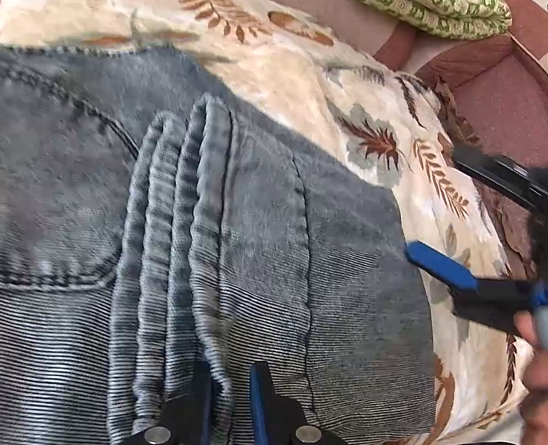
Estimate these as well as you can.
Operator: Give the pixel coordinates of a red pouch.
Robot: red pouch not found
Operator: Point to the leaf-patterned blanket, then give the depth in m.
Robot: <283, 55>, 0.32 metres
